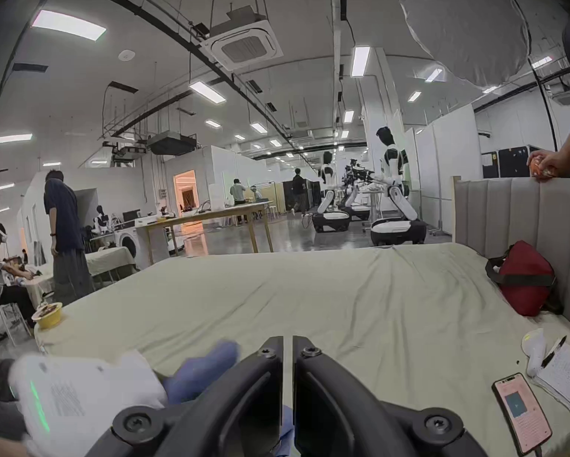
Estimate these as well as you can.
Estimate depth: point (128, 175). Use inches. About 254.3 inches.
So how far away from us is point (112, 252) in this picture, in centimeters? About 171.5 centimeters.
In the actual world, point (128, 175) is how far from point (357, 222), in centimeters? About 801.0 centimeters.
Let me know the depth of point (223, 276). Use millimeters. About 940 millimeters.
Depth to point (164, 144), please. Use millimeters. About 6062 millimeters.
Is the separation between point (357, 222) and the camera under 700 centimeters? Yes.
